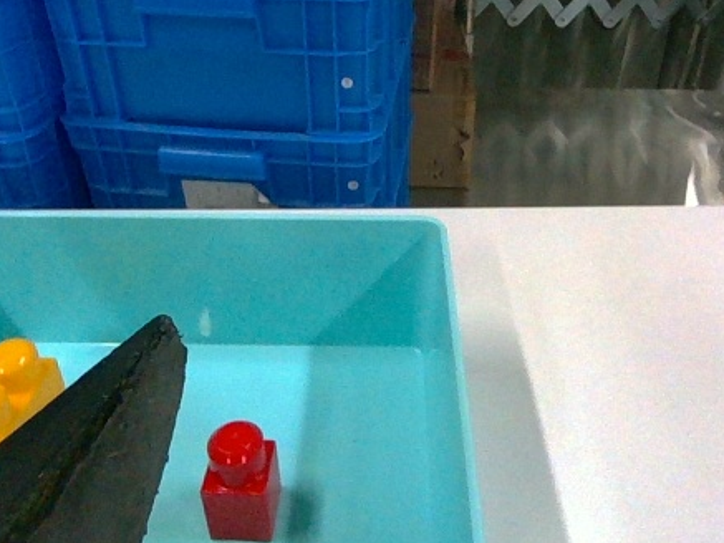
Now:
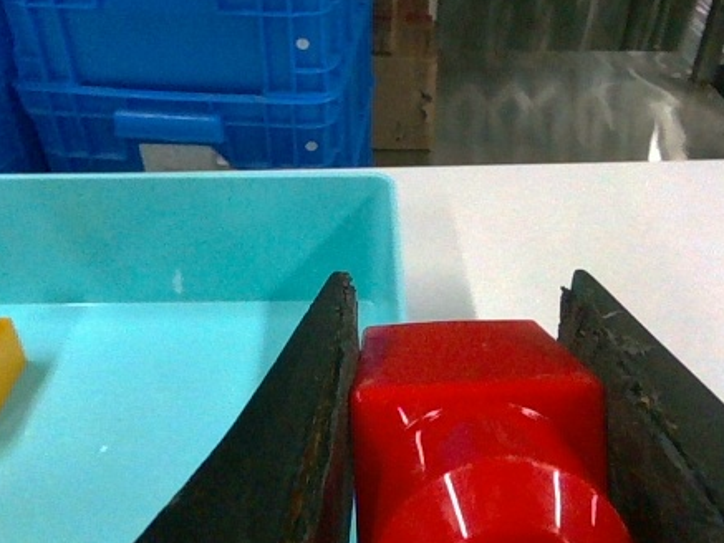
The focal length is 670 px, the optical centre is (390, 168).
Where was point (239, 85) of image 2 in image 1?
[282, 123]
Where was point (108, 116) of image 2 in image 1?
[152, 152]
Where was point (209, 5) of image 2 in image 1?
[255, 44]
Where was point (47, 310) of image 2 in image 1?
[89, 349]
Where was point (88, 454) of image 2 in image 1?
hidden
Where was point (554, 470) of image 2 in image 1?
out of view
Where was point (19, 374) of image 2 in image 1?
hidden
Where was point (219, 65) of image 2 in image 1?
[263, 103]
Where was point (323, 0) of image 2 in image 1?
[368, 40]
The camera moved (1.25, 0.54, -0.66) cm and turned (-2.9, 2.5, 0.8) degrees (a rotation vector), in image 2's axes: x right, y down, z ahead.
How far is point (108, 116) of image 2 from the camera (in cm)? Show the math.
In image 1: (152, 152)
Lens distortion: small
Without the rotation = (152, 152) rotated by (2.9, -2.5, -0.8) degrees = (117, 121)
Disparity in x = 117 - 108 = 9 px, too small to triangulate
Depth by eye ~ 65.1 cm
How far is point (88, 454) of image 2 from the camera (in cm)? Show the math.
In image 1: hidden, so can't triangulate
Depth by eye ~ 35.7 cm
